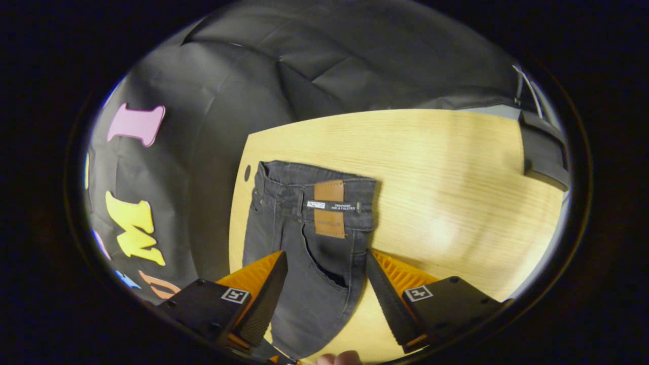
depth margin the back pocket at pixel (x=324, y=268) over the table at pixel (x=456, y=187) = 0.075 meters
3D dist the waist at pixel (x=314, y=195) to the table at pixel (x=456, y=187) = 0.160 meters
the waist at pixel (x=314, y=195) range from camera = 0.203 meters
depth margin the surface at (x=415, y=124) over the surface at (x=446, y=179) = 0.024 meters
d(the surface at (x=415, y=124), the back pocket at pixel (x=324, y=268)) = 0.210 meters
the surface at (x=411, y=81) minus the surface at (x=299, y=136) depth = 0.265 meters
